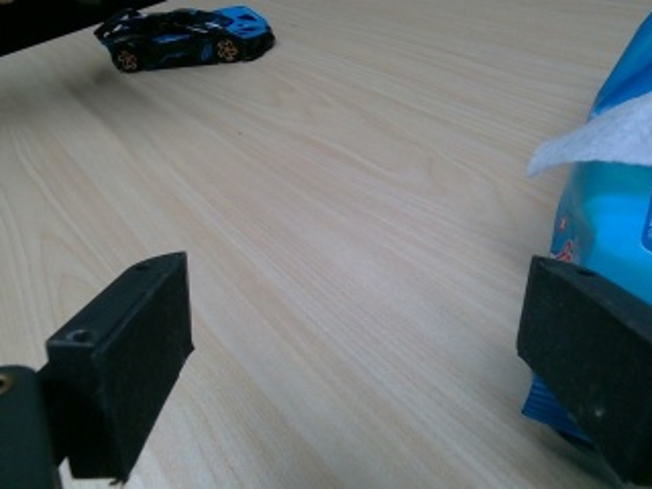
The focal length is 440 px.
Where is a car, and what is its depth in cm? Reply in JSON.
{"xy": [184, 35], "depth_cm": 36.5}
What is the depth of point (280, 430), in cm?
14.4
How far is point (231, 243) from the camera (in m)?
0.212
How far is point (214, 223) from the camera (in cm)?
22.4
